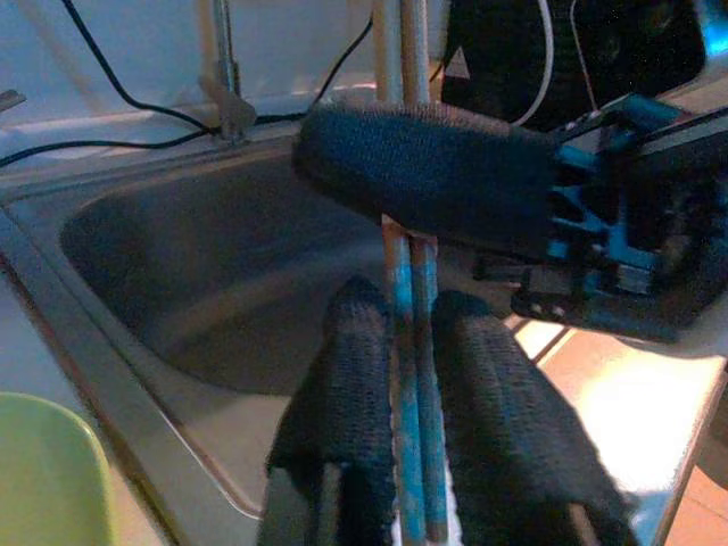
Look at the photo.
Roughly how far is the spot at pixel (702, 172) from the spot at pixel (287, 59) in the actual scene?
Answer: I get 57.3 centimetres.
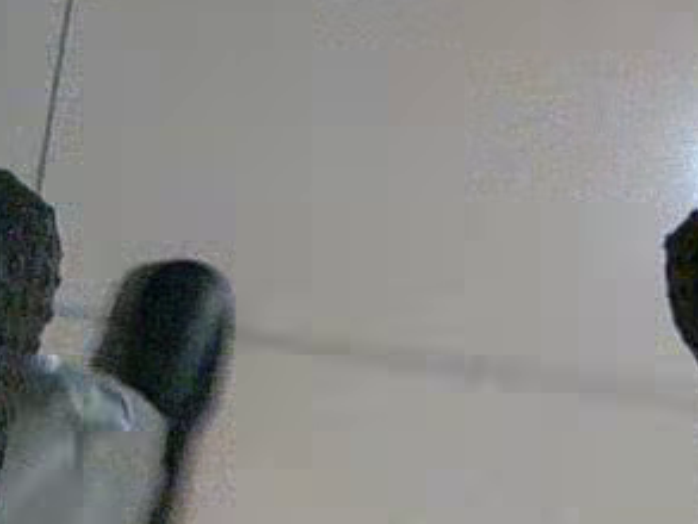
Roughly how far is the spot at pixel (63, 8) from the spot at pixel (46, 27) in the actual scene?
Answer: I get 1.6 centimetres.
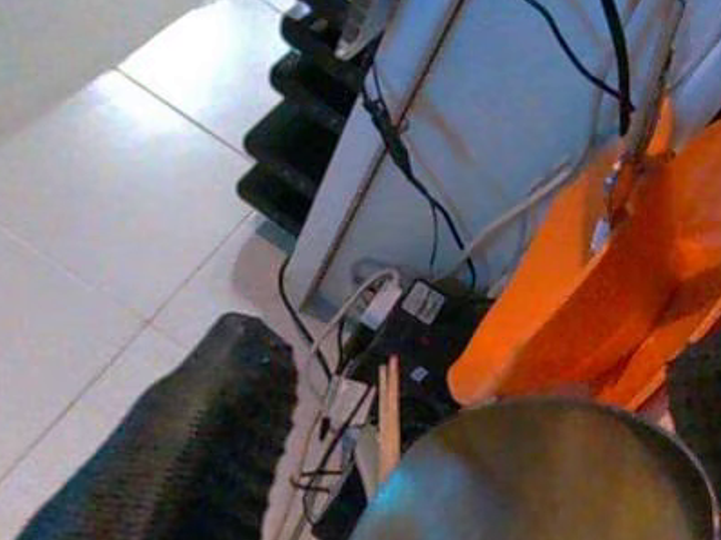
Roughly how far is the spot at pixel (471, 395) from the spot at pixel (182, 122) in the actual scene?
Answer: I get 72.0 centimetres.
